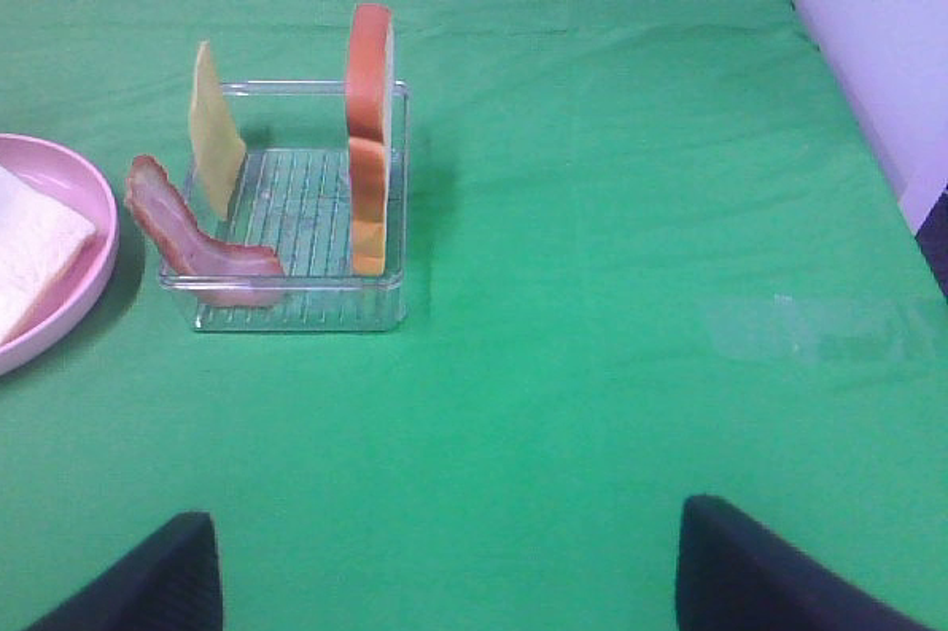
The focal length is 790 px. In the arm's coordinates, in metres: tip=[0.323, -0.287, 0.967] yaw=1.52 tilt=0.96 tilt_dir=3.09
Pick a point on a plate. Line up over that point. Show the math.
Plate: at (97, 263)
Spot straight below the gripper: below the image
Gap right in the image: about -0.188 m
Gap up in the image: about 0.259 m
Image right, in the arm's axes = (cos(yaw), sin(yaw)) = (cos(1.52), sin(1.52)) = (0.051, 0.999)
Image up, in the arm's axes = (-sin(yaw), cos(yaw)) = (-0.999, 0.051)
Move = gap right * image right + gap up * image up = -0.188 * (0.051, 0.999) + 0.259 * (-0.999, 0.051) = (-0.268, -0.175) m
Goal = tip + move = (0.323, -0.287) + (-0.268, -0.175) = (0.055, -0.462) m
Distance to move = sqrt((-0.268)^2 + (-0.175)^2) = 0.320 m
Lined up already (within 0.02 m)? 0.320 >= 0.02, so no
